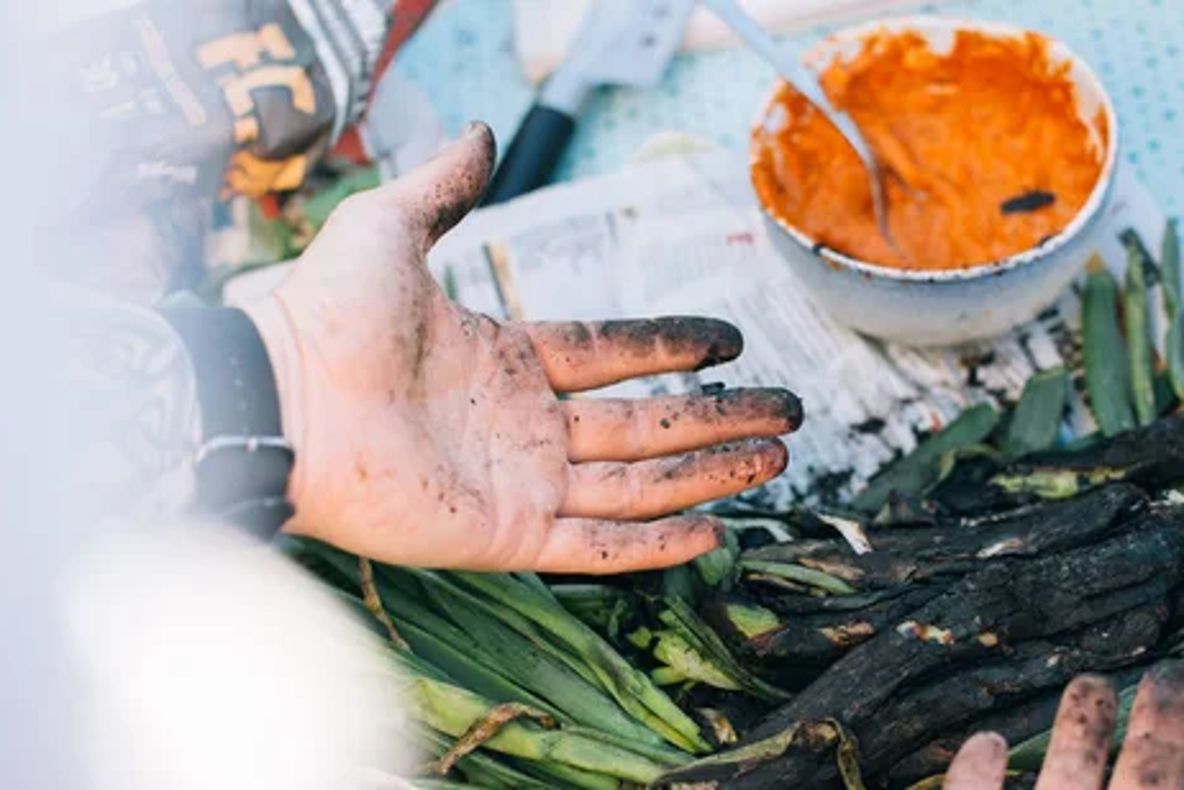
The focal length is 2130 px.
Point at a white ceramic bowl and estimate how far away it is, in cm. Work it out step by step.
Location: (952, 288)
Endpoints: (841, 321), (1098, 83)
Span in the image = √((1098 − 841)² + (321 − 83)²) = 350 px
True span ≈ 13.0 cm
Depth = focal length × true span / span in the image = 2130 × 13.0 / 350 = 79.1 cm
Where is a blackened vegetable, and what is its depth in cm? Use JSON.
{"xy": [990, 619], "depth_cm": 70.5}
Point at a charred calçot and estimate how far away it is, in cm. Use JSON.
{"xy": [939, 647], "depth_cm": 70.1}
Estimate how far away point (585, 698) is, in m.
0.72
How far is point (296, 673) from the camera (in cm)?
69.8
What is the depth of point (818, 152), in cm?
84.3
